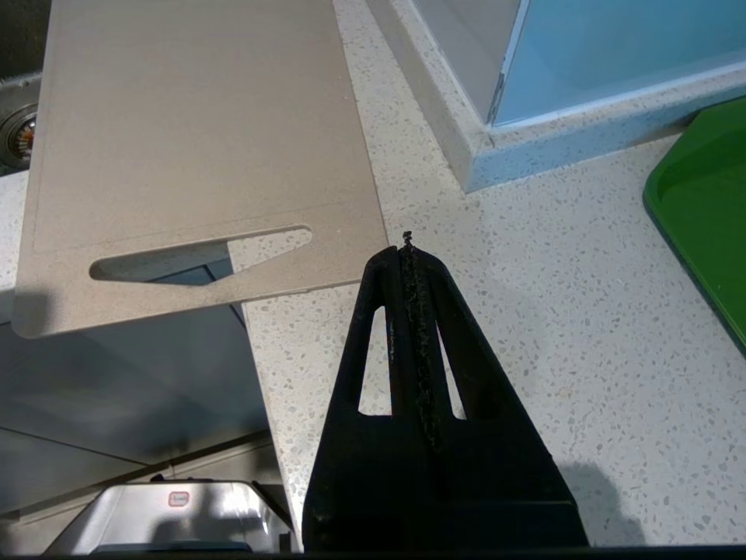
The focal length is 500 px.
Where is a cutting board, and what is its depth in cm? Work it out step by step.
Location: (200, 145)
Edges: (30, 172), (358, 116)
Apparent size = √((358 - 30)² + (172 - 116)²) = 333 px
Real size ≈ 24.6 cm
Depth = focal length · real size / apparent size = 500 · 24.6 / 333 = 36.9 cm
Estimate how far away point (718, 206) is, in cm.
33.9
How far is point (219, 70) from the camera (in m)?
0.399
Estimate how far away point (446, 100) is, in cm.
32.2
